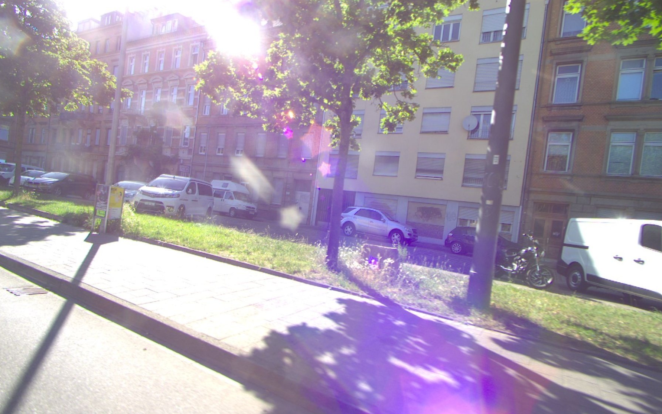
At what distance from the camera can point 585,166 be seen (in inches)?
745

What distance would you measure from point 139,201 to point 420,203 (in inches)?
622

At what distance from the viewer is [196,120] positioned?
34433mm

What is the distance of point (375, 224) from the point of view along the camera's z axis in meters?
20.4

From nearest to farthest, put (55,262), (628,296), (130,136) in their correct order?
(55,262) → (628,296) → (130,136)

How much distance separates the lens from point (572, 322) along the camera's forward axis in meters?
5.57

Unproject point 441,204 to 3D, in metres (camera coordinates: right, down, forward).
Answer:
(6.82, -0.13, 22.58)

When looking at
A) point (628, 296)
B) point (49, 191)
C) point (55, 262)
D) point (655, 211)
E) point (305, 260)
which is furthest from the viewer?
point (49, 191)

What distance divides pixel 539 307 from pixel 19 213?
15.3 m

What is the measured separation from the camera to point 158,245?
8.80 metres

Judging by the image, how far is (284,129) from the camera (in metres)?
9.60

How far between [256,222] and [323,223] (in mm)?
5329

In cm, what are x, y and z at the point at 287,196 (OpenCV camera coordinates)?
(-337, -81, 2846)

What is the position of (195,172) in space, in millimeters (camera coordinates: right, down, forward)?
(-12588, -3029, 34234)

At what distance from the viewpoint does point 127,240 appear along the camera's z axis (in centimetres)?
903

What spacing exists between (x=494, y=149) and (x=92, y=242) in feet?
28.3

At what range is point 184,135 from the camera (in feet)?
117

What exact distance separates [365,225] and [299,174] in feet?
30.1

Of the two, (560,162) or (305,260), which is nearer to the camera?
(305,260)

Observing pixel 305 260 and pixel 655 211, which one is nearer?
pixel 305 260

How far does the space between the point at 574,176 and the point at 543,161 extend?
1.69 meters

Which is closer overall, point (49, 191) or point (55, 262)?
point (55, 262)

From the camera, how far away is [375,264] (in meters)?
7.30
